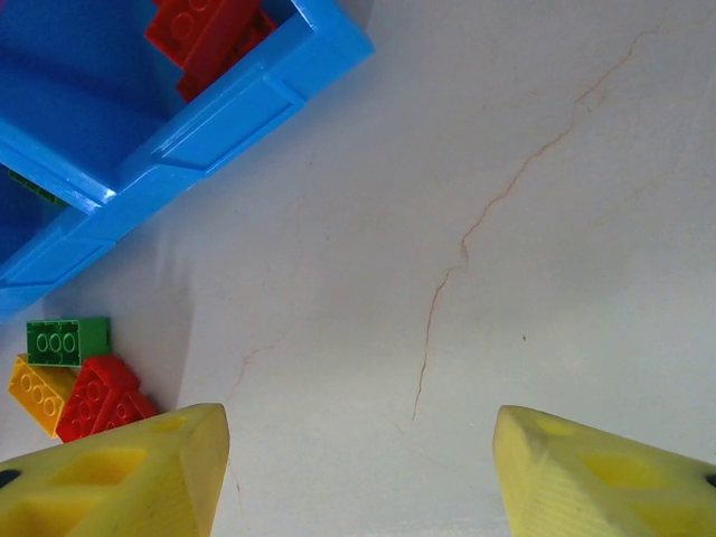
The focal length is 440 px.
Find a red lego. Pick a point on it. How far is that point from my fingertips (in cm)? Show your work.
Where the fingertips would meet: at (362, 425), depth ≈ 9.4 cm
Red lego: at (105, 377), depth ≈ 27.8 cm
Ahead = object depth − fingertip depth = 27.8 − 9.4 = 18.4 cm
Right of the fingertips ≈ -16.1 cm
Down from the fingertips ≈ 3.6 cm
Distance = √(ahead² + right² + down²) = √(18.4² + (-16.1)² + 3.6²) = 24.7 cm
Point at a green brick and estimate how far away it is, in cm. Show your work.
Location: (60, 344)
Opposite edges: (67, 320), (70, 366)
Span in the image = √((70 − 67)² + (366 − 320)²) = 46 px
Actual span ≈ 3.2 cm
Distance from the camera = focal length × actual span ÷ span in the image = 440 × 3.2 ÷ 46 = 30.6 cm
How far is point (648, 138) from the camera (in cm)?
16.7
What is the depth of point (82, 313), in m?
0.322
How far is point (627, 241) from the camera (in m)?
0.170
